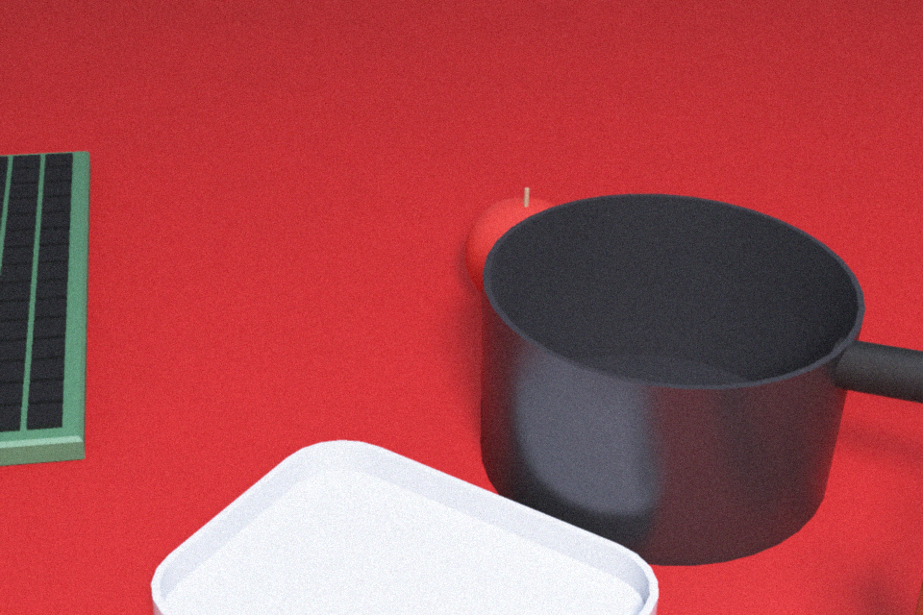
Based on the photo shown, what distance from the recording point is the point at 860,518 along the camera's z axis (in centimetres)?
75.5

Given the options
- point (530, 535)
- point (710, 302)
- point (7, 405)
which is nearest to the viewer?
point (530, 535)

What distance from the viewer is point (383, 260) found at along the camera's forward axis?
940 mm

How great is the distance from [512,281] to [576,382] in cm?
11.7

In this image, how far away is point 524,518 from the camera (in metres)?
0.73

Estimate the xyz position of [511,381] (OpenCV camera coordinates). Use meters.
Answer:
(0.021, 0.032, 0.719)

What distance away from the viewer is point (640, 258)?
830 millimetres

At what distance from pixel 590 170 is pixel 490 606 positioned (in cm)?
41.6

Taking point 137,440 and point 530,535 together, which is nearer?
point 530,535

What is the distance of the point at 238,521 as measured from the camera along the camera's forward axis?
0.72 meters

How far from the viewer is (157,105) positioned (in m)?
1.11

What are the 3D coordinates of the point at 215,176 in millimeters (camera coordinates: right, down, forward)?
(-151, -81, 1022)

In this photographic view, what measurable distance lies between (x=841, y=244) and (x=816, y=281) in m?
0.20

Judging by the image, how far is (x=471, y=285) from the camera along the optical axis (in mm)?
920

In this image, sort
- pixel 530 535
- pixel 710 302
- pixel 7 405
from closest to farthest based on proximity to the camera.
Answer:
1. pixel 530 535
2. pixel 7 405
3. pixel 710 302

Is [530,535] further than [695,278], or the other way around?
[695,278]

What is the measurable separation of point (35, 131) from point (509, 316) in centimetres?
41.7

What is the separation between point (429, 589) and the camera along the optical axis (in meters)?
0.70

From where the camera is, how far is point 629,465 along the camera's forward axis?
69.7cm

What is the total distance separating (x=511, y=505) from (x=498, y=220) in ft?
0.65

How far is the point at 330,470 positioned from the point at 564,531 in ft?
0.39

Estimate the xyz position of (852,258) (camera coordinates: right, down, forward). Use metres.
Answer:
(0.226, -0.028, 0.959)
